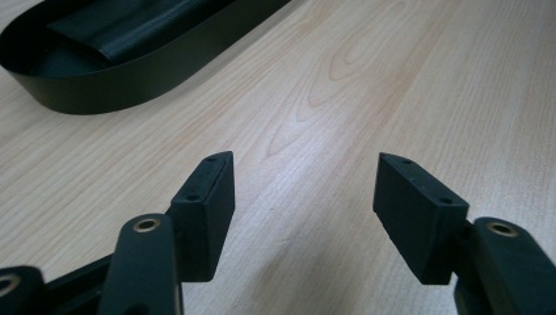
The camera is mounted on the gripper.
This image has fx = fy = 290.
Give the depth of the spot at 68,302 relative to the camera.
approx. 5.9 cm
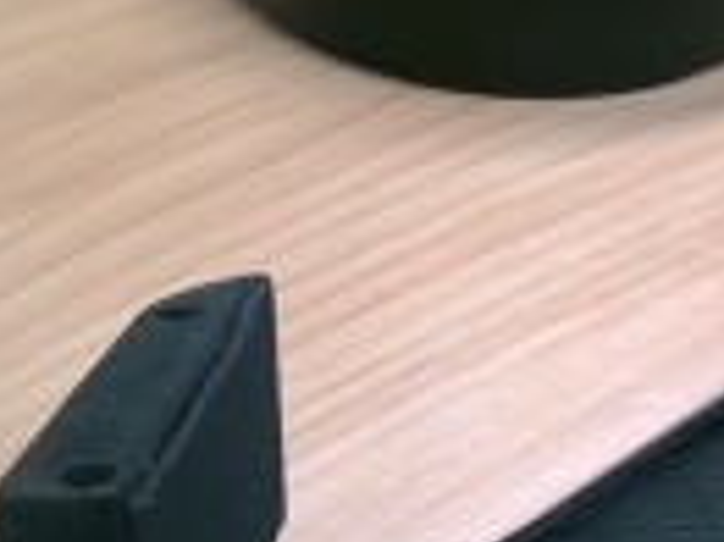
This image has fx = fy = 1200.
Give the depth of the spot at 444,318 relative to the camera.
approx. 20.1 cm
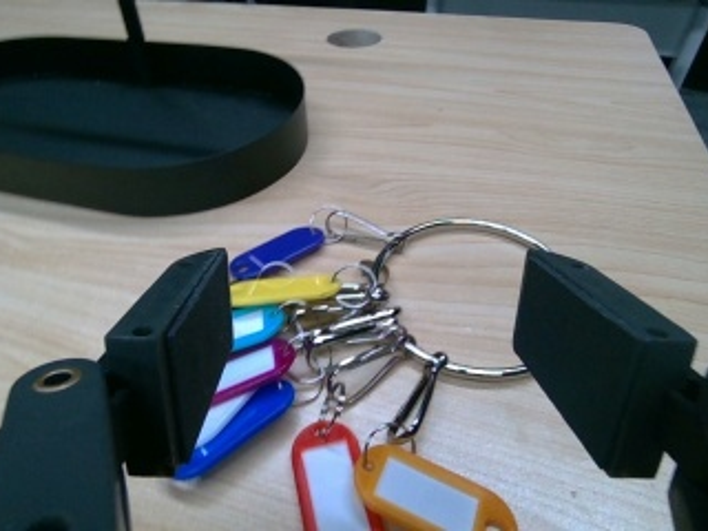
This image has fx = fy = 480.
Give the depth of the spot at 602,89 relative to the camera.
approx. 34.7 cm
